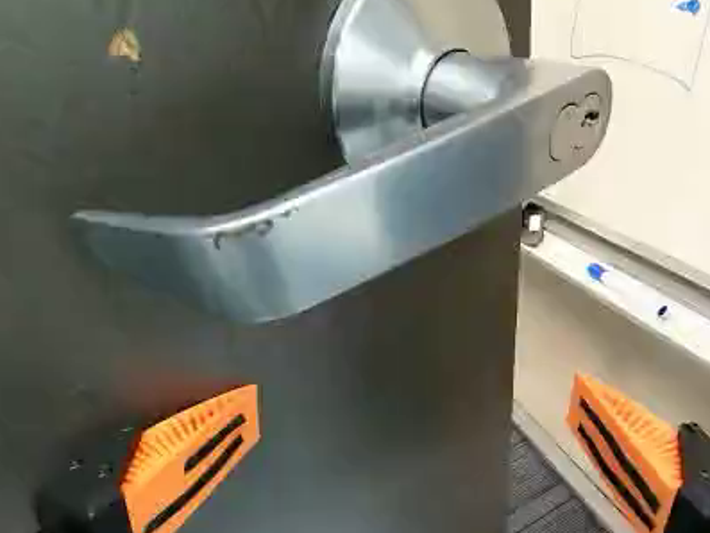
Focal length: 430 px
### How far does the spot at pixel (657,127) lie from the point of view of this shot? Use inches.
19.0 in.

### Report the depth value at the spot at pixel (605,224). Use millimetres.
589 mm.

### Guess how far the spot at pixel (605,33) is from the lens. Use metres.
0.508 m.

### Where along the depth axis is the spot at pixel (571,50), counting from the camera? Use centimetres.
55.9 cm.

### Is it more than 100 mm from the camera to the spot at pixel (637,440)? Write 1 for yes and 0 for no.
1

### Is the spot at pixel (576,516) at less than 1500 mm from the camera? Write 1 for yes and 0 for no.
1

